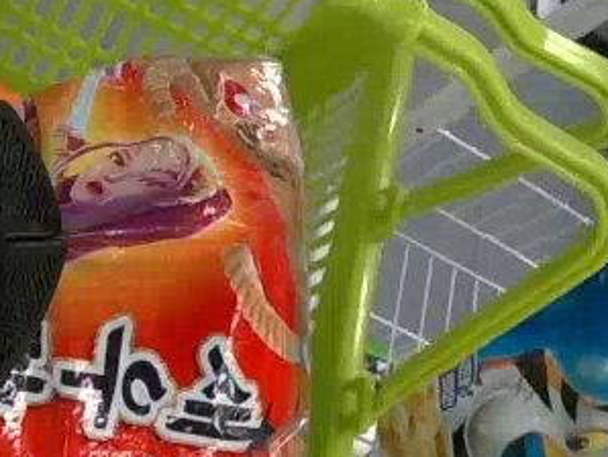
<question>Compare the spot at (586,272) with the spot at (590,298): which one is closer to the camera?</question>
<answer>the spot at (586,272)</answer>
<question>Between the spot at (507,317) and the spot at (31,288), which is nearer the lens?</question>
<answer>the spot at (31,288)</answer>
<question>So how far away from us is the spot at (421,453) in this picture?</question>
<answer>51.1 centimeters</answer>
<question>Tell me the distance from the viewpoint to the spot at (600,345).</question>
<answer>45.2 centimeters</answer>
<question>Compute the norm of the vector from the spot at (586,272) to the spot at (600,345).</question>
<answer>24.5 centimeters</answer>
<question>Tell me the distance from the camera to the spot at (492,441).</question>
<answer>47.1 centimeters</answer>
